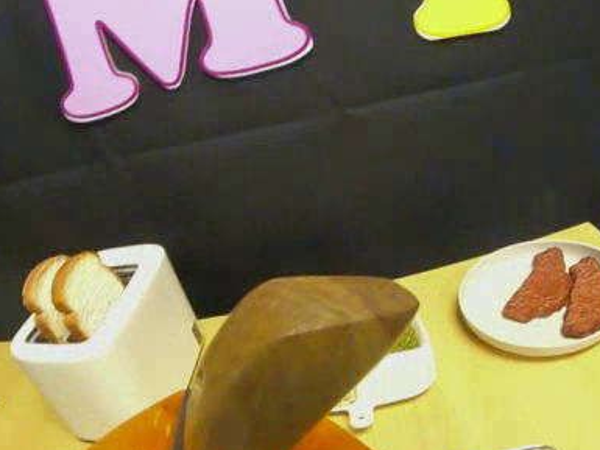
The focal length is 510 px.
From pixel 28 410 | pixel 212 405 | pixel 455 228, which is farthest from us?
pixel 455 228

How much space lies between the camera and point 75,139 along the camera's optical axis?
63.7cm

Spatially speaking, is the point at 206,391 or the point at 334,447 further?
the point at 334,447

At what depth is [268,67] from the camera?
63.8cm

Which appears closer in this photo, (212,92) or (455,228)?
(212,92)

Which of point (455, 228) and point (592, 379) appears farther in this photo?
point (455, 228)

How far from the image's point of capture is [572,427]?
377 mm

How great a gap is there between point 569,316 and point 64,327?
0.515 meters

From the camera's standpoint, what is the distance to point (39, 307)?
1.399 ft

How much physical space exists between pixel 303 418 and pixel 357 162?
654 mm

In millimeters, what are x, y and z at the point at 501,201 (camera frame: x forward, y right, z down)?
(786, 336, -36)

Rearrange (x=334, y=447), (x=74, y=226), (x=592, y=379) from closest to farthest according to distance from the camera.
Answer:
(x=334, y=447), (x=592, y=379), (x=74, y=226)

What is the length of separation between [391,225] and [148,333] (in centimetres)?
42.9

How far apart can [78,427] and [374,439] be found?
30.5cm

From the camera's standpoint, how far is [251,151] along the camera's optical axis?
68.6 cm

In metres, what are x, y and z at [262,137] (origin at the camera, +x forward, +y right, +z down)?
(0.680, -0.050, -0.136)

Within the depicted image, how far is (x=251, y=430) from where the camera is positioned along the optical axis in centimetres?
8.3

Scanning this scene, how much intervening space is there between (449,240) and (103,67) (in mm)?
607

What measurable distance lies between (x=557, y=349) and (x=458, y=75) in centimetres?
45.6

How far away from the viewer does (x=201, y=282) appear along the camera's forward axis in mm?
766

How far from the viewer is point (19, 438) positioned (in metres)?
0.498

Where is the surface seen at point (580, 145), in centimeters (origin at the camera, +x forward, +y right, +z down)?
(77.0, 49.9, -13.8)

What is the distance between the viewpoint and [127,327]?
442 millimetres
